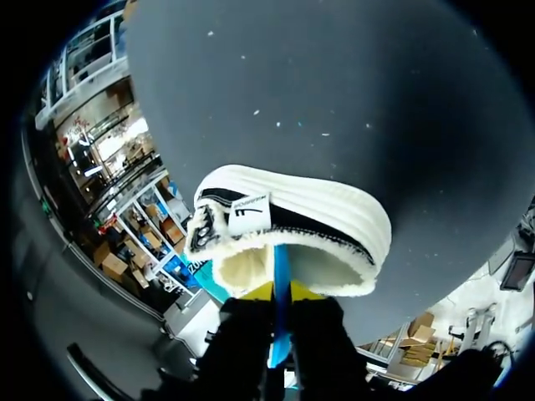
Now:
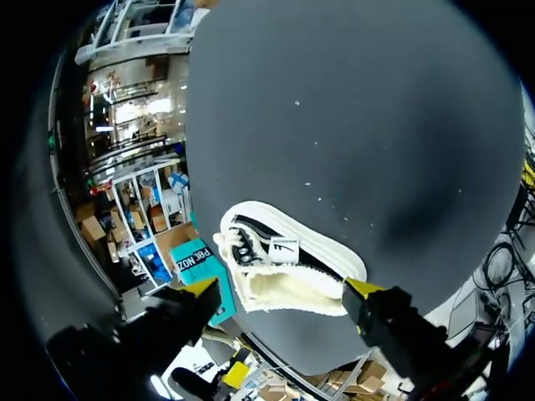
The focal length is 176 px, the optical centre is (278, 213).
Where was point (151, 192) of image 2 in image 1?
[157, 208]
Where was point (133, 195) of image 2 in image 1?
[140, 217]
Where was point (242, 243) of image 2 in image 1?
[204, 222]
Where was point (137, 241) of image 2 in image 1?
[159, 259]
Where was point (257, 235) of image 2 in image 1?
[220, 206]
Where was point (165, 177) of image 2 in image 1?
[165, 188]
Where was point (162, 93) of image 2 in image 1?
[136, 115]
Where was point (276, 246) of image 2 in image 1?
[238, 212]
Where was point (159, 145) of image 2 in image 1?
[148, 162]
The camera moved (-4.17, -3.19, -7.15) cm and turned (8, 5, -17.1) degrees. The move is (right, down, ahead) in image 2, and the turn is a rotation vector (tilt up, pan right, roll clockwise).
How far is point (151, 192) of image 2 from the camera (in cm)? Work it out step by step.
Same point in image 1: (157, 208)
Lens distortion: too large to triangulate
Estimated depth ≈ 219.9 cm
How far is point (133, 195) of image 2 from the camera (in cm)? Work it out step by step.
Same point in image 1: (140, 217)
Lens distortion: too large to triangulate
Estimated depth ≈ 199.1 cm
